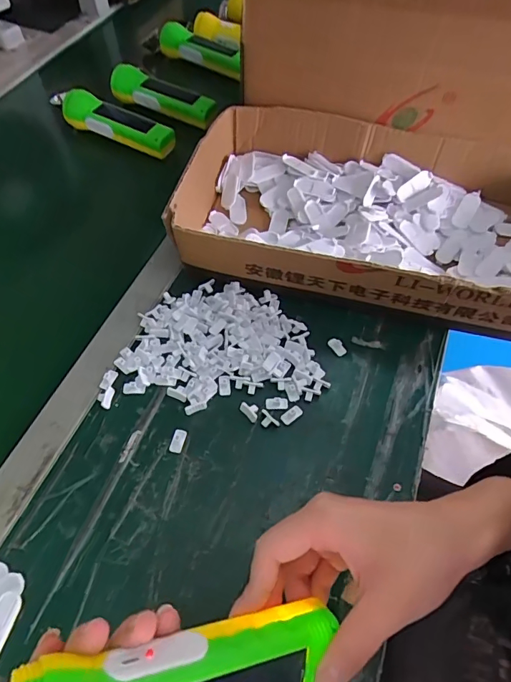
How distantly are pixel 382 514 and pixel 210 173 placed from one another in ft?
1.444

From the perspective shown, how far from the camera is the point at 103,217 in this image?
1.053 metres

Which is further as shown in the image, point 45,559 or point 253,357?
point 253,357

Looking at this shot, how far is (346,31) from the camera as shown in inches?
19.64

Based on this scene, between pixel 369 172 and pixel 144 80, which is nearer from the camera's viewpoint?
pixel 369 172

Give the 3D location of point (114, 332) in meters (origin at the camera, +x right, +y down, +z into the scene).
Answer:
(-0.146, -0.009, 0.463)

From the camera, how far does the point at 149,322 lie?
464mm

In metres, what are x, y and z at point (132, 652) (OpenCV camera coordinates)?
(-0.059, 0.148, 0.213)

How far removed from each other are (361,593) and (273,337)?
0.257 metres

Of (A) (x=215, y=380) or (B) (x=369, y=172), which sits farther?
(B) (x=369, y=172)

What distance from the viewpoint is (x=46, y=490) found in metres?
0.378

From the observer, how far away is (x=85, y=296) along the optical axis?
43.89 inches

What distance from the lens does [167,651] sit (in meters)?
0.215

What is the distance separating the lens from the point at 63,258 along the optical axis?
1.076m

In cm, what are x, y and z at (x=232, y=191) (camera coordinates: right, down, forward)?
(-2.8, -18.6, 55.9)

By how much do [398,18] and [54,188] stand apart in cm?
81.1

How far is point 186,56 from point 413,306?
0.627 m

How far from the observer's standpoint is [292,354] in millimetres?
446

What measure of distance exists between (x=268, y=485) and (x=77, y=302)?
88.4 cm

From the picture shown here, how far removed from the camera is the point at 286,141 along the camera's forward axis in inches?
23.18

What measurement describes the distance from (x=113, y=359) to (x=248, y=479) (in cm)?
18.0

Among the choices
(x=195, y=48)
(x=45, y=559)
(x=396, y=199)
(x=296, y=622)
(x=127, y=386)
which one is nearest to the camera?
(x=296, y=622)

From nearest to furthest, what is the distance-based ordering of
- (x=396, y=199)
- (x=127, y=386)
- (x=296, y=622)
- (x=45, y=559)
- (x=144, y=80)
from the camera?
1. (x=296, y=622)
2. (x=45, y=559)
3. (x=127, y=386)
4. (x=396, y=199)
5. (x=144, y=80)
